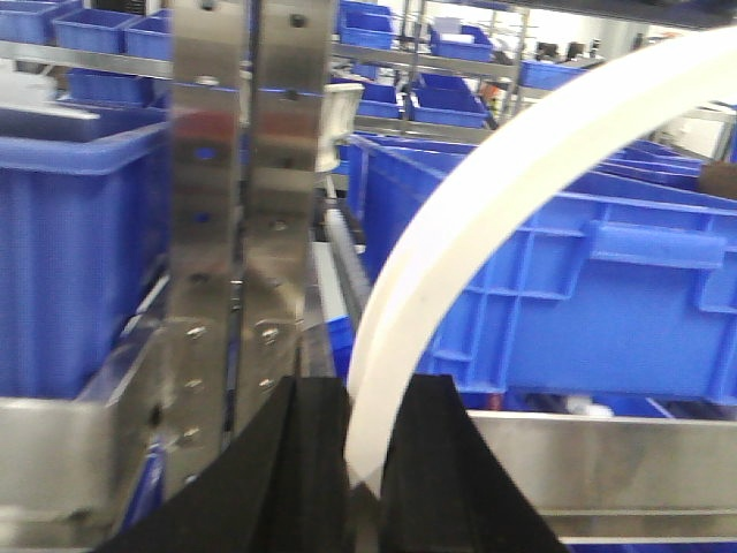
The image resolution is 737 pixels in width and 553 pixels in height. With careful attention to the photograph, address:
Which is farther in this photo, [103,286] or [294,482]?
[103,286]

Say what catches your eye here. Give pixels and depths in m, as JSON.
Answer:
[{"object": "white curved PVC pipe", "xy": [483, 197], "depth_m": 0.090}]

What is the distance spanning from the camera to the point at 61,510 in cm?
35.6

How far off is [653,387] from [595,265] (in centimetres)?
13.7

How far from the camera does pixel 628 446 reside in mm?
424

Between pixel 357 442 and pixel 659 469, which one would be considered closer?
pixel 357 442

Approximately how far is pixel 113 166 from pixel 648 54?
0.994ft

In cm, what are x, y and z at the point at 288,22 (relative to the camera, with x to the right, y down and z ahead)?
(-4.5, -15.4, 38.3)

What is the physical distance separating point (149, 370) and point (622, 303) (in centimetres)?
36.3

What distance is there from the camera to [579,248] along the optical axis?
1.329 feet

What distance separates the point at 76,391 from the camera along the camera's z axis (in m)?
0.36

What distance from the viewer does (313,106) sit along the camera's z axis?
39.8 cm

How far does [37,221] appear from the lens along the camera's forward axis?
1.076ft

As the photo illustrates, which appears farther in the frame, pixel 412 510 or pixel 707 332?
pixel 707 332

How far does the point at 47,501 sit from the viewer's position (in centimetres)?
35.3

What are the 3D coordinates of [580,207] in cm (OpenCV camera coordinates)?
(15.6, -3.0, 39.6)

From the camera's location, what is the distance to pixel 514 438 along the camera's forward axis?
41.0cm

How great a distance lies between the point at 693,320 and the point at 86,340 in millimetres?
451
